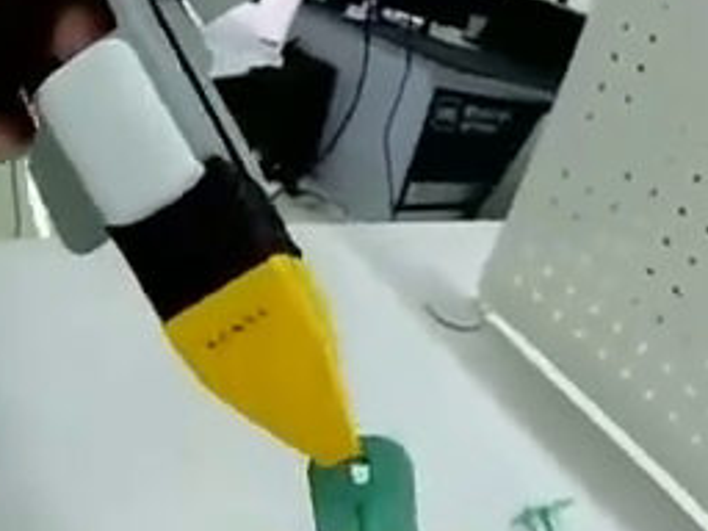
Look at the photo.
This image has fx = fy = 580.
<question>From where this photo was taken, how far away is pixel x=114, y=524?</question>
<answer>248 millimeters</answer>
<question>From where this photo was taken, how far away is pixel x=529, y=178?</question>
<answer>476 millimeters</answer>
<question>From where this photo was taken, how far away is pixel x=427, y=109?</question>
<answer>2167 millimeters</answer>
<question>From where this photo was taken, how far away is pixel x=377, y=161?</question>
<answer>2375 millimeters</answer>
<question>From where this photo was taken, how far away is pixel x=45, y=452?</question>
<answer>269 millimeters</answer>
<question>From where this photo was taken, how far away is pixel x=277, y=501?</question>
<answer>293 millimeters</answer>
